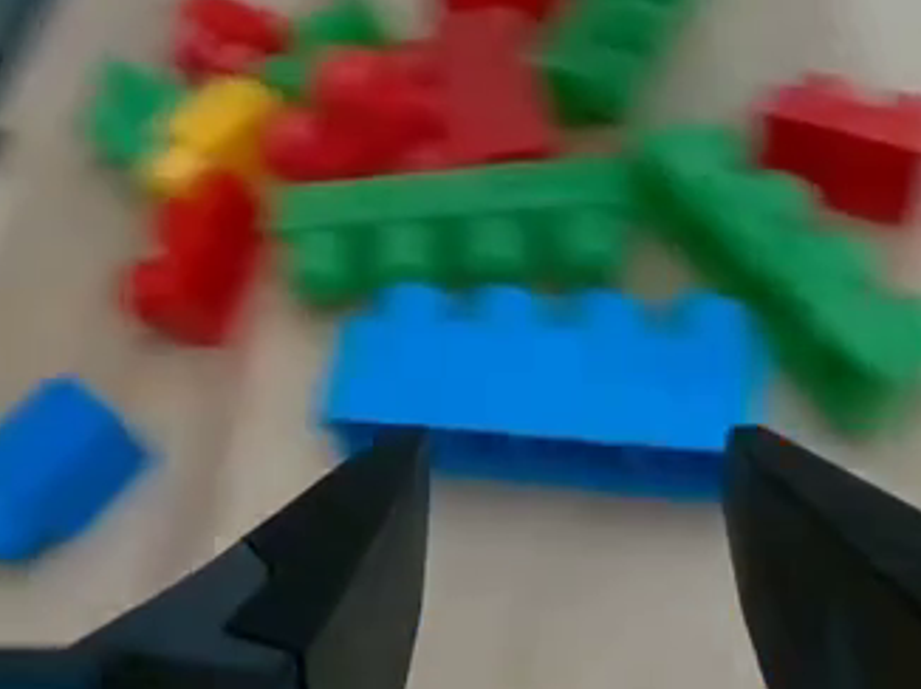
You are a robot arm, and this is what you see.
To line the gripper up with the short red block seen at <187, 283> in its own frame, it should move 4.7 inches to the left and 2.0 inches down.
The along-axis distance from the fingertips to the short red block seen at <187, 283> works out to 8.3 inches.
